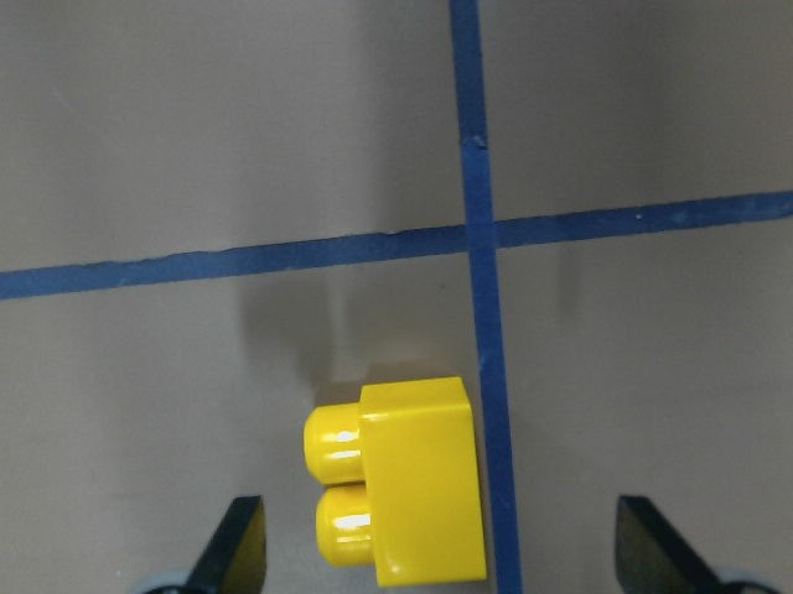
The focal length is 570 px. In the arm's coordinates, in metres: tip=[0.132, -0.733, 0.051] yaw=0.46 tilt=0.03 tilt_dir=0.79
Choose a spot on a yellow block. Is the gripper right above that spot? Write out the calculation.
Yellow block: pixel (403, 442)
Spot straight below the gripper: (435, 463)
Gap right in the image ≈ -0.010 m
Gap up in the image ≈ 0.007 m
Image right, in the arm's axes = (cos(yaw), sin(yaw)) = (cos(0.46), sin(0.46)) = (0.896, 0.444)
Image up, in the arm's axes = (-sin(yaw), cos(yaw)) = (-0.444, 0.896)
Move = gap right × image right + gap up × image up = -0.010 × (0.896, 0.444) + 0.007 × (-0.444, 0.896) = (-0.012, 0.002) m
Goal = tip + move = (0.132, -0.733) + (-0.012, 0.002) = (0.120, -0.731) m
Length of the move = √((-0.012)² + 0.002²) = 0.012 m
Lined up (within 0.02 m)? 0.012 < 0.02, so yes
